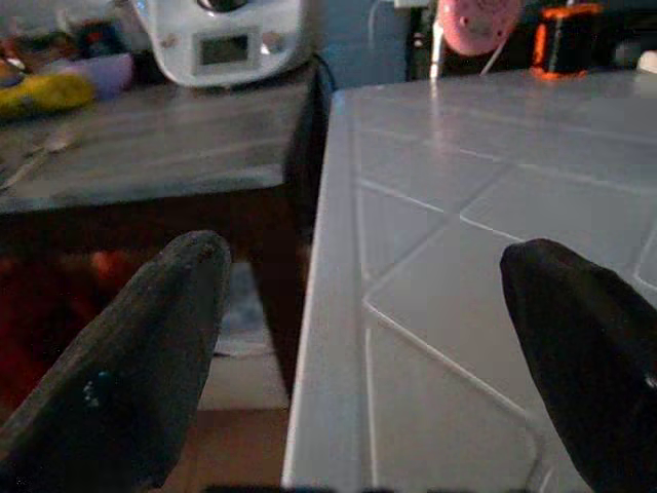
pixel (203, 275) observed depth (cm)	8.5
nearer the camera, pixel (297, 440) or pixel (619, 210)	pixel (297, 440)
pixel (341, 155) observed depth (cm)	43.0
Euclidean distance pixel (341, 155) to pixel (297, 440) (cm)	31.7
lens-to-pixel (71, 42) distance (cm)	94.2
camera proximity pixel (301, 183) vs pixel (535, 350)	pixel (535, 350)
